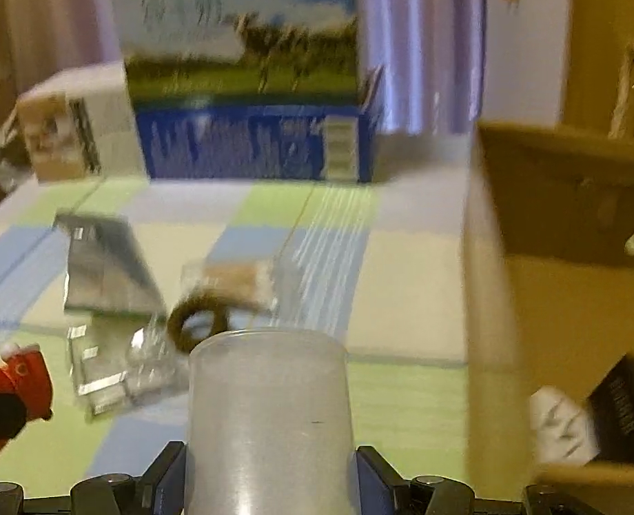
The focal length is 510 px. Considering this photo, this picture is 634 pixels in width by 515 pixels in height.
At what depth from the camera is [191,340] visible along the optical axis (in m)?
0.376

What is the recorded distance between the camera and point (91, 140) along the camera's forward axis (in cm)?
62.4

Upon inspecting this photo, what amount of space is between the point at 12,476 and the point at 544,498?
0.329 metres

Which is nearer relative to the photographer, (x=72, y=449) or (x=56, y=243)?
(x=72, y=449)

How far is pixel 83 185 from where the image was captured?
647 mm

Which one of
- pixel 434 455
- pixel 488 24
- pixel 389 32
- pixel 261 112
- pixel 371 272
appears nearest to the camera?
pixel 434 455

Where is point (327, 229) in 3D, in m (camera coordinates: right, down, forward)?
(0.011, -0.028, 0.517)

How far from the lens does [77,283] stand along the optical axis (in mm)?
377

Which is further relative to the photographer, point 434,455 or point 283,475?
point 434,455

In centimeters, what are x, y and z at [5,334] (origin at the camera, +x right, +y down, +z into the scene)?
(-27.9, 6.1, 40.3)

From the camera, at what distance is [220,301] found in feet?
1.287

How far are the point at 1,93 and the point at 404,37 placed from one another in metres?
1.155

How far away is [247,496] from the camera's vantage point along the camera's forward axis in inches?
4.49

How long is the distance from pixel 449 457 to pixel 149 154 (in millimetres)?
502

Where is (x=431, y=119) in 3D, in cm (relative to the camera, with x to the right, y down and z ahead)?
(34.8, -42.4, 151.7)

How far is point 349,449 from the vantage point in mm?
131

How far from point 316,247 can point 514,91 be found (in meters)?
0.745

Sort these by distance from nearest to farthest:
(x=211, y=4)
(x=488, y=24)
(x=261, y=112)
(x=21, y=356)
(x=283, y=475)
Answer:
(x=283, y=475), (x=21, y=356), (x=211, y=4), (x=261, y=112), (x=488, y=24)

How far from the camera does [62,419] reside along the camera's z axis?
32.2 cm

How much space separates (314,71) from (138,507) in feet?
1.676

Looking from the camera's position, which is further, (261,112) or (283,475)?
(261,112)

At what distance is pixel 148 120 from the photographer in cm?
59.3

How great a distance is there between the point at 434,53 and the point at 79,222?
124.9 cm
